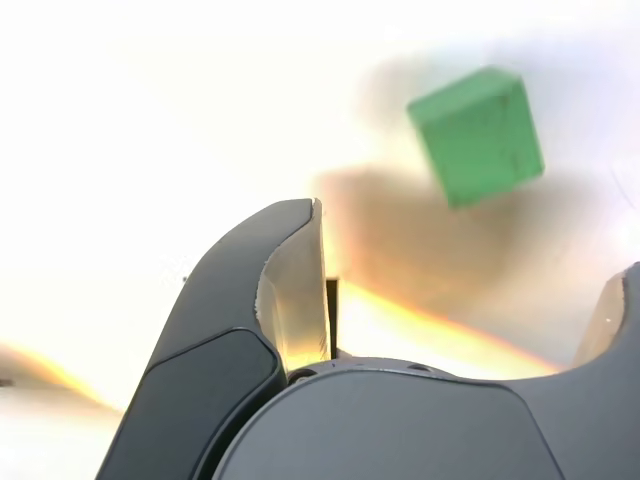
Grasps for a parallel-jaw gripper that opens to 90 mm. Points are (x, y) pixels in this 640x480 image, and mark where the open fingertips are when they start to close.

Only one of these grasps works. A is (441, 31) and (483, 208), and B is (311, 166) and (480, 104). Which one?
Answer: A

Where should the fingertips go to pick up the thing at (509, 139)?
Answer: [[395, 158], [534, 99]]

